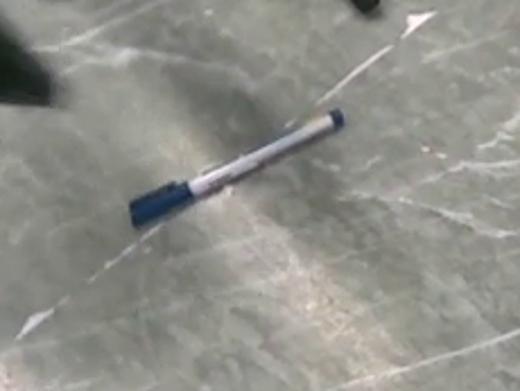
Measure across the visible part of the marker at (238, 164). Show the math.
Physical span ≈ 14.3 cm
Opposite edges: (131, 216), (343, 114)
Apparent span = √((343 − 131)² + (216 − 114)²) = 235 px
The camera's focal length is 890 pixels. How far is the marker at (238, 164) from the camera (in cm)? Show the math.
Depth = focal length × physical span ÷ apparent span = 890 × 14.3 ÷ 235 = 54.2 cm
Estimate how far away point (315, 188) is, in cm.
53.6
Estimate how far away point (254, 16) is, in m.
0.576
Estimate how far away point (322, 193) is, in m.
0.535
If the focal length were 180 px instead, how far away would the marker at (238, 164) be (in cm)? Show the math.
Depth = focal length × physical span ÷ apparent span = 180 × 14.3 ÷ 235 = 11.0 cm
